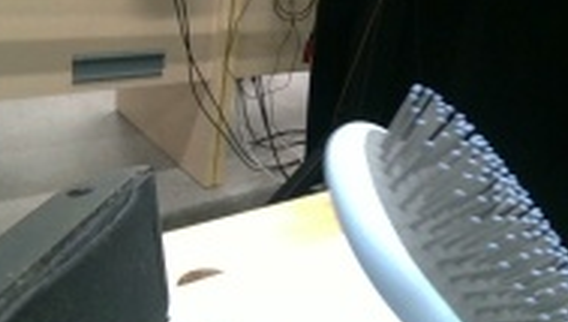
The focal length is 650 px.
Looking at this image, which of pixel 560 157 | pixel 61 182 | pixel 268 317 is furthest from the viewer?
pixel 61 182

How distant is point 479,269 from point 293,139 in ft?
6.093

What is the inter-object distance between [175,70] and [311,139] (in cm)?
37.3

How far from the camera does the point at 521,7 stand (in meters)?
1.376

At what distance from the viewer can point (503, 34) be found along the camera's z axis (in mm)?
1433

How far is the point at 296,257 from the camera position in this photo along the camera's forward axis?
0.571 m

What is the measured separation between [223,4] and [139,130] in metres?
0.654

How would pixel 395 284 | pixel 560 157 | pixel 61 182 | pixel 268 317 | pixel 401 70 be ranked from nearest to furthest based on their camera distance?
pixel 395 284
pixel 268 317
pixel 560 157
pixel 401 70
pixel 61 182

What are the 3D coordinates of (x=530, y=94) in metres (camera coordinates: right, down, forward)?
(0.549, -0.148, 1.385)

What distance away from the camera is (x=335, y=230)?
649 millimetres

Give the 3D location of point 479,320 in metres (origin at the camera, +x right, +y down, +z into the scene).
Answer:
(0.051, 0.042, 0.165)

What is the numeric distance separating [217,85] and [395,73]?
47.5 centimetres

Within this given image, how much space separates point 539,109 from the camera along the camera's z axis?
1.368 metres

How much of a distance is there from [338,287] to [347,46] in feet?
3.481

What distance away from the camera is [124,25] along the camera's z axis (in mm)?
1548

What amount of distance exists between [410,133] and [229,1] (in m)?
1.534

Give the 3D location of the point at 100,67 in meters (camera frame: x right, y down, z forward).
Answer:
(-0.405, -0.213, 1.573)

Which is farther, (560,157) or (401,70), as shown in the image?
(401,70)

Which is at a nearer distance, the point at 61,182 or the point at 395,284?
the point at 395,284

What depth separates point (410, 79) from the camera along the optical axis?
1.590m

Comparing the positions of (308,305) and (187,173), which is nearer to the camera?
(308,305)

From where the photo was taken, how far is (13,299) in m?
0.068

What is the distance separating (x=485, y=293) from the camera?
0.547 feet
